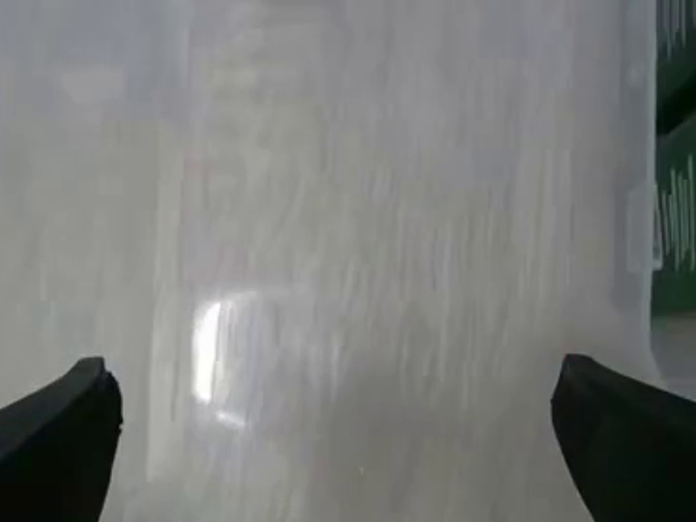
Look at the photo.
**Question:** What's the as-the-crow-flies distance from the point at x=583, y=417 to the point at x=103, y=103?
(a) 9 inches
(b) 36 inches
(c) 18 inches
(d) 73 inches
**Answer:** (a) 9 inches

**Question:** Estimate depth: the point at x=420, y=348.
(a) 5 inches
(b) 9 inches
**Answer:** (b) 9 inches

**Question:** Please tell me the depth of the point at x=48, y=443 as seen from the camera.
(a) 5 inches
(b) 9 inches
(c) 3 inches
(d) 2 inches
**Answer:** (c) 3 inches

